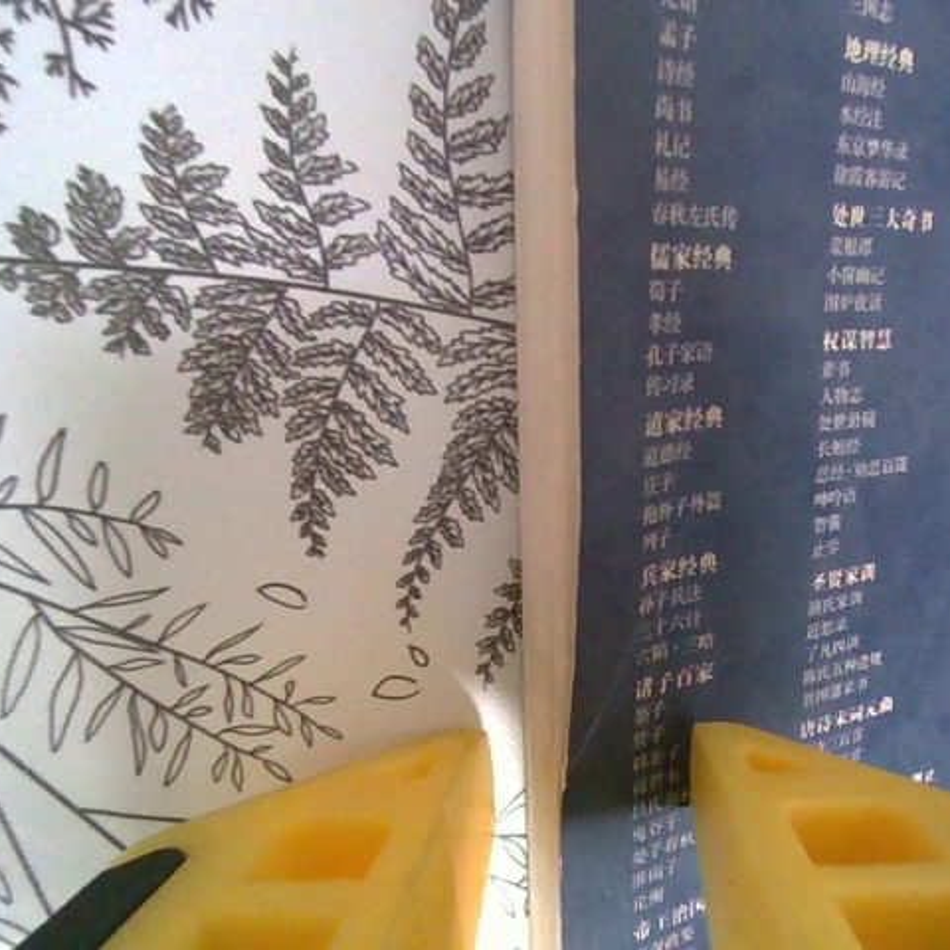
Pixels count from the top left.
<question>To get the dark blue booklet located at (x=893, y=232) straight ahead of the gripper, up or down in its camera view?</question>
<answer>up</answer>
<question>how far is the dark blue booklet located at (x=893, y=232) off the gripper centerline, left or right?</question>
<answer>3.7 centimeters to the right</answer>
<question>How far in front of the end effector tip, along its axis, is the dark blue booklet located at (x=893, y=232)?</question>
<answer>2.9 centimeters</answer>
